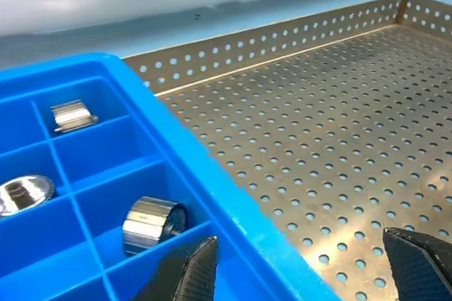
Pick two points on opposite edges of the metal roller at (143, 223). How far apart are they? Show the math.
Actual size ≈ 3.2 cm
Edges: (122, 234), (181, 205)
Apparent size = √((181 - 122)² + (234 - 205)²) = 66 px
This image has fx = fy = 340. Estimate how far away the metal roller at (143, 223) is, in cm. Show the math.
Depth = focal length · actual size / apparent size = 340 · 3.2 / 66 = 16.5 cm
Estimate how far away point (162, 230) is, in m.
0.163
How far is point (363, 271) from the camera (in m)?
0.213
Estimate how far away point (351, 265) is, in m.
0.216
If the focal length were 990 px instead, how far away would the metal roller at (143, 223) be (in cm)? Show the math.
Depth = focal length · actual size / apparent size = 990 · 3.2 / 66 = 48.0 cm
